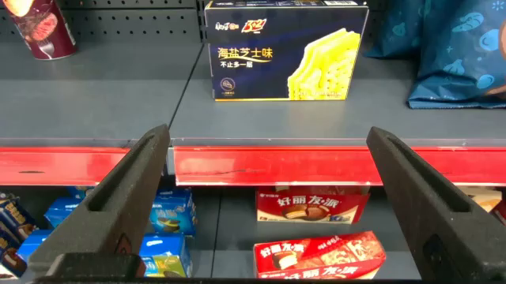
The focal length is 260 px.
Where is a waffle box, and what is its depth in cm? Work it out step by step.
Position in the image: (283, 46)
Endpoints: (209, 50), (357, 50)
Apparent span = 357 - 209 = 148 px
True span ≈ 16.3 cm
Depth = focal length * true span / apparent span = 260 * 16.3 / 148 = 28.6 cm
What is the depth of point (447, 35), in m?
0.30
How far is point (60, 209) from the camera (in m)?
0.53
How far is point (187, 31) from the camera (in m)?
0.49
